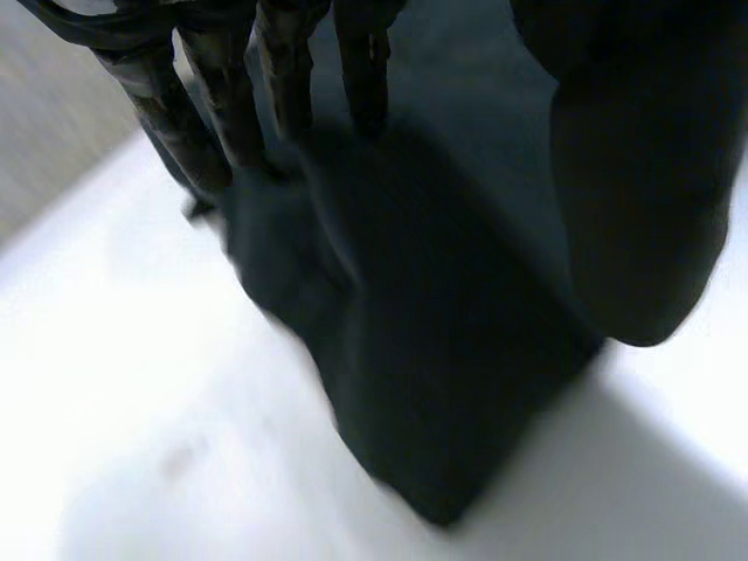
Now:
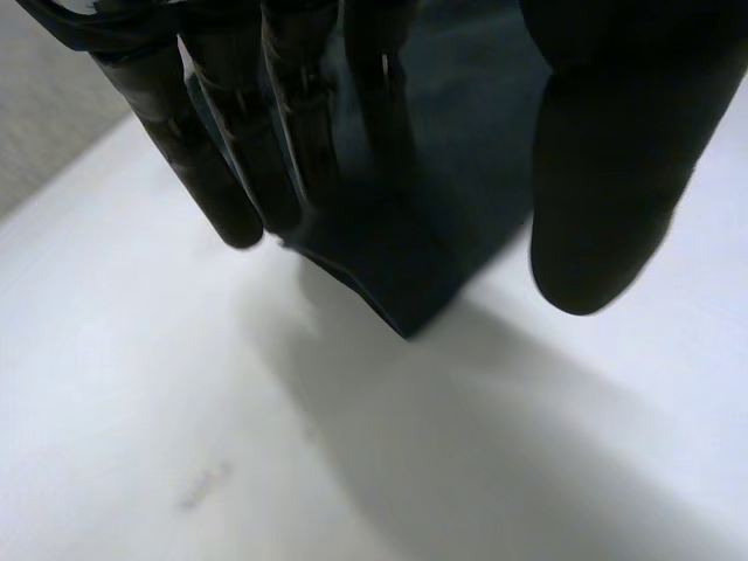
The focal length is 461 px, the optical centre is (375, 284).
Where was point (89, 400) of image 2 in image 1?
[109, 372]
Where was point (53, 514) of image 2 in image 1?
[72, 466]
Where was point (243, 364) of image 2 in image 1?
[233, 354]
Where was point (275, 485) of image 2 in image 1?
[241, 464]
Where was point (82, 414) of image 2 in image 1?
[103, 384]
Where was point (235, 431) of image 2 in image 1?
[217, 413]
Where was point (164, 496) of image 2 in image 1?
[155, 462]
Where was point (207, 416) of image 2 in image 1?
[198, 398]
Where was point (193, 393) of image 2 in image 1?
[190, 376]
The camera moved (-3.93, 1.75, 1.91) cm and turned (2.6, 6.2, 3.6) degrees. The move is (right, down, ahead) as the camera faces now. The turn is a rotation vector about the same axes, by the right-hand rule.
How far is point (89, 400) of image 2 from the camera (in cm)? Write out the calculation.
Same point in image 1: (109, 372)
Lens distortion: small
Without the rotation = (109, 372) rotated by (-2.6, -6.2, -3.6) degrees = (42, 421)
Disparity in x = 42 - 89 = -47 px
Pixels from centre = 42 - 375 = -333 px
Depth = (focal length × move right - pixels from centre × move ahead) / disparity = (461 × (-3.93) - (-333) × 1.91) / (-47) = (-1811.73 - (-636.03)) / (-47) = -1175.7 / (-47) = 25.0 cm
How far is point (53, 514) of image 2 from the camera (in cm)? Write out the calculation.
Same point in image 1: (72, 466)
Lens distortion: small
Without the rotation = (72, 466) rotated by (-2.6, -6.2, -3.6) degrees = (2, 529)
Disparity in x = 2 - 53 = -51 px
Pixels from centre = 2 - 375 = -373 px
Depth = (focal length × move right - pixels from centre × move ahead) / disparity = (461 × (-3.93) - (-373) × 1.91) / (-51) = (-1811.73 - (-712.43)) / (-51) = -1099.3 / (-51) = 21.6 cm
